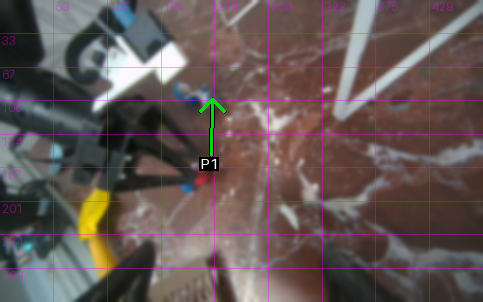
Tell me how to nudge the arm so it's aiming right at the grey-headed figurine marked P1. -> left 1.2 inches / up 1.5 inches
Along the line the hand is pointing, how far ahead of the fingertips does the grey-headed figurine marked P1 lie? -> 8.0 inches
